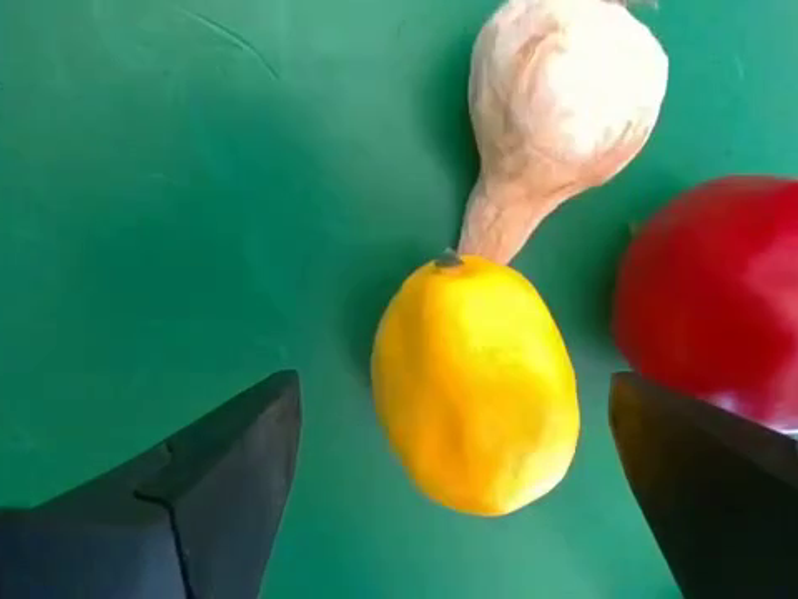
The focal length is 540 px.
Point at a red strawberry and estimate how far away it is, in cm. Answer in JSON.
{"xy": [763, 300], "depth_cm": 12.1}
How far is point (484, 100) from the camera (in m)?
0.117
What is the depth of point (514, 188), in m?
0.127
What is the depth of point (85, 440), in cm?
14.0
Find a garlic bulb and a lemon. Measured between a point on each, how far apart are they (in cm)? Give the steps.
Garlic bulb: pixel (561, 100), depth ≈ 10.6 cm
Lemon: pixel (476, 386), depth ≈ 11.3 cm
Gap across the image ≈ 5.9 cm
Depth gap = 11.3 − 10.6 = 0.7 cm
Distance = √(gap across the image² + depth gap²) = √(5.9² + 0.7²) = 5.9 cm
